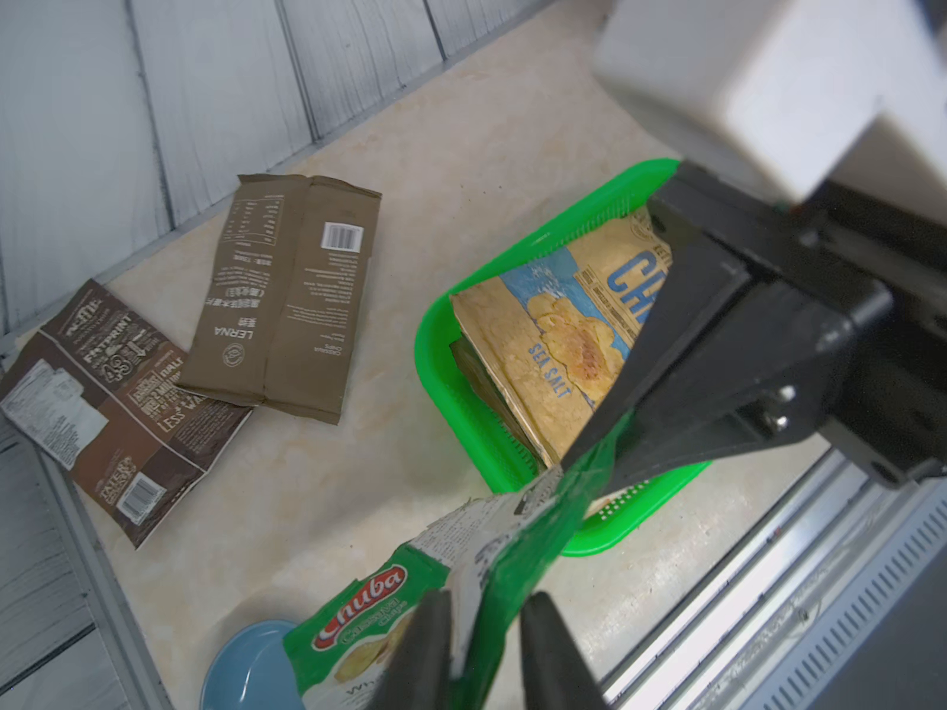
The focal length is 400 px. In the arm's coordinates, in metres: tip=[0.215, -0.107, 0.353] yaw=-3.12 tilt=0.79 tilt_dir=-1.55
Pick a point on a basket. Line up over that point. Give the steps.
Basket: at (433, 344)
Going straight down, the gripper lands at: (472, 597)
Error right in the image: about -0.038 m
Error up in the image: about 0.166 m
Image right, in the arm's axes = (cos(yaw), sin(yaw)) = (cos(-3.12), sin(-3.12)) = (-1.000, -0.022)
Image up, in the arm's axes = (-sin(yaw), cos(yaw)) = (0.022, -1.000)
Move = error right * image right + error up * image up = -0.038 * (-1.000, -0.022) + 0.166 * (0.022, -1.000) = (0.042, -0.165) m
Goal = tip + move = (0.215, -0.107) + (0.042, -0.165) = (0.257, -0.272) m
Distance to move = sqrt(0.042^2 + (-0.165)^2) = 0.170 m
Lined up already (within 0.02 m)? 0.170 >= 0.02, so no
